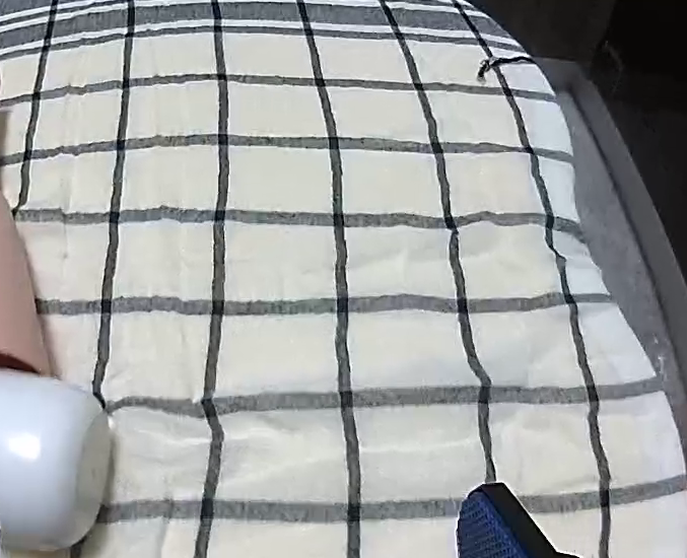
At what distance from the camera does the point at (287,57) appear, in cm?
about 39 centimeters

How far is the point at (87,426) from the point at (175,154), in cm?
about 18 centimeters

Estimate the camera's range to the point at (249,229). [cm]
about 32 centimeters

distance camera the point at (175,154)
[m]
about 0.34 meters

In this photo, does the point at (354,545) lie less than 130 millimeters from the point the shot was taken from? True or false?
false

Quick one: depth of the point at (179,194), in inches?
about 13 inches

